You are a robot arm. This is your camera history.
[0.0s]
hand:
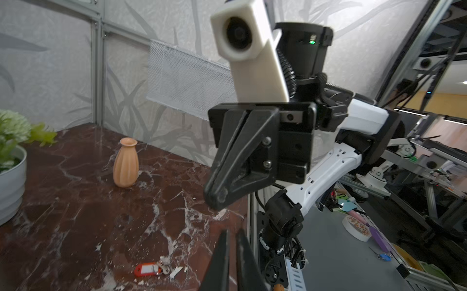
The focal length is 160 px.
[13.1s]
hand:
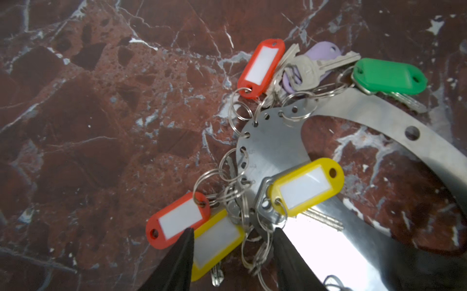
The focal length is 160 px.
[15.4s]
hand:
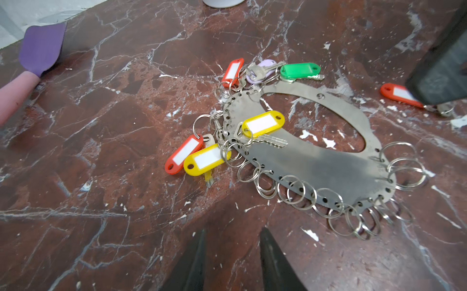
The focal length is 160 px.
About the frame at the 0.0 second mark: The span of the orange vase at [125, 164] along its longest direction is 5.2 inches.
